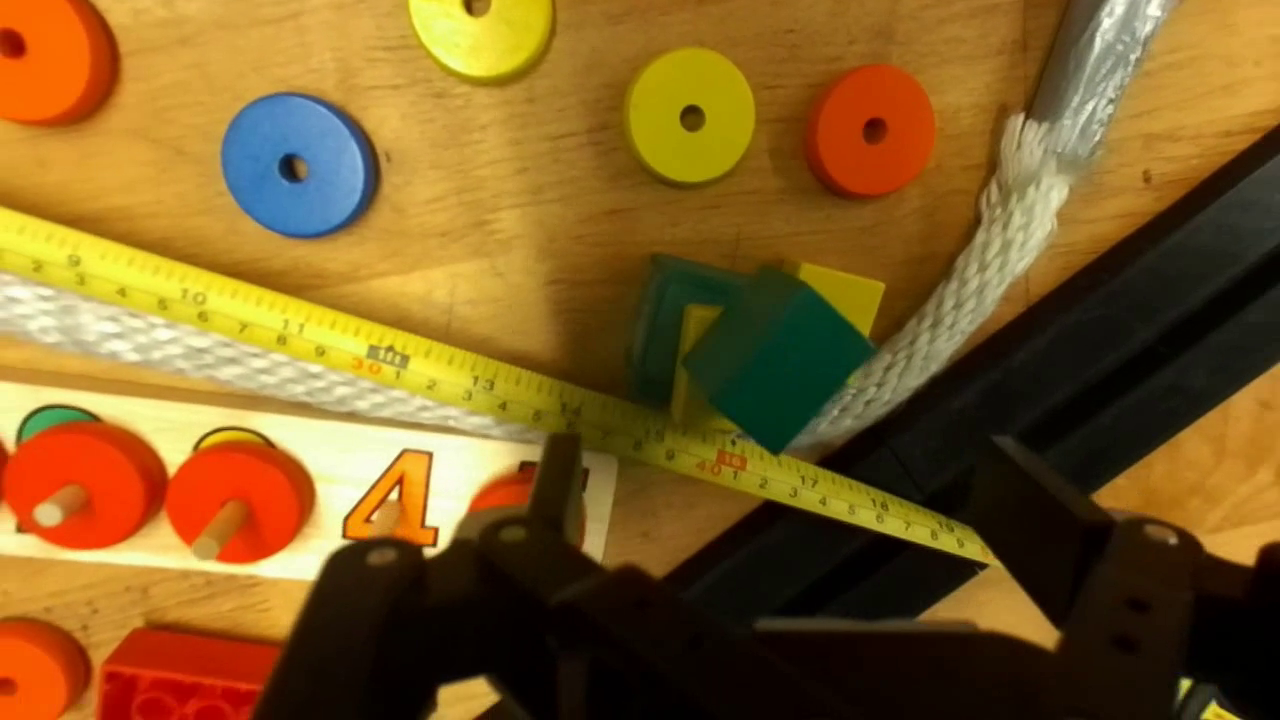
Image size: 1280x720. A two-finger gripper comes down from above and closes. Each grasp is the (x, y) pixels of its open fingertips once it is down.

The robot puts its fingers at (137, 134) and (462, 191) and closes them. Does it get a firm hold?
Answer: Yes

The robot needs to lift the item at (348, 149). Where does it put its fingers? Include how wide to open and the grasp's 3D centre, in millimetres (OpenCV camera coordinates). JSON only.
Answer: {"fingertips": [[208, 112], [399, 217]], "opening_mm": 54, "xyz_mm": [-92, -54, 201]}

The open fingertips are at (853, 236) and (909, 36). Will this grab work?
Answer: No

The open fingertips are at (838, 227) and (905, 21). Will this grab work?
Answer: No

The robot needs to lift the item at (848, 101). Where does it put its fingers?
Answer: [[855, 34], [878, 219]]

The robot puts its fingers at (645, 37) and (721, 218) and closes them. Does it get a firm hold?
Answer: No

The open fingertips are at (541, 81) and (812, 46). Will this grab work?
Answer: No

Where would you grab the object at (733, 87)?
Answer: [[594, 119], [771, 113]]

